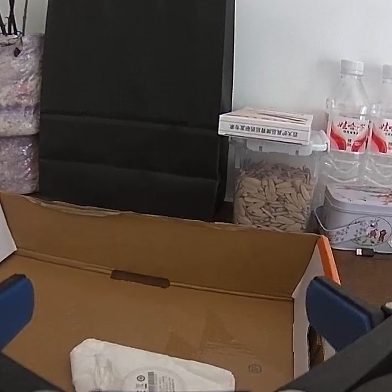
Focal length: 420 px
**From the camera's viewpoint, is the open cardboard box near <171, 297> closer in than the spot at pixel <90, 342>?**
nope

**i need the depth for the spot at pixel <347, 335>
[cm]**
10.2

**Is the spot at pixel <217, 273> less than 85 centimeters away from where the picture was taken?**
yep

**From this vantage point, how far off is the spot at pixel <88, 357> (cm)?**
27.0

